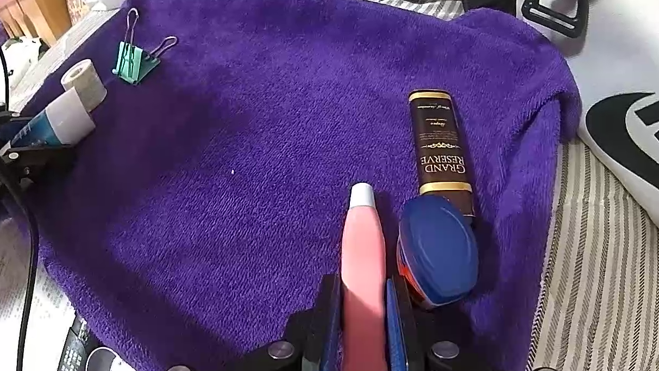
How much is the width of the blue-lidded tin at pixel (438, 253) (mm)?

26 mm.

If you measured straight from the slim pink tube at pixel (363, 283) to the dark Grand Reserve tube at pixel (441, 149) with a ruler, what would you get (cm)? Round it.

7 cm.

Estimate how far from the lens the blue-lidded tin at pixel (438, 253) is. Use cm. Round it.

10 cm.

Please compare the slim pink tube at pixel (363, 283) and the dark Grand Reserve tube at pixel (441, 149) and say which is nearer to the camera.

The slim pink tube.

